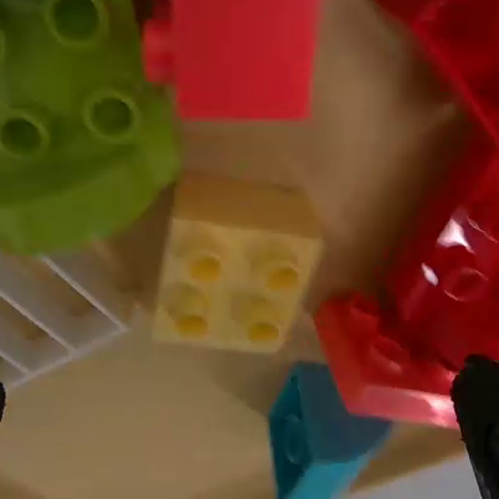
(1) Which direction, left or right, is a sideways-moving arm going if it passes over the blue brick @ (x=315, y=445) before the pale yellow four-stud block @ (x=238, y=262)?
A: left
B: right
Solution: A
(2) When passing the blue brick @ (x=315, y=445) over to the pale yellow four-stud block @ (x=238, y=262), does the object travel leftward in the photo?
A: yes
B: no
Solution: A
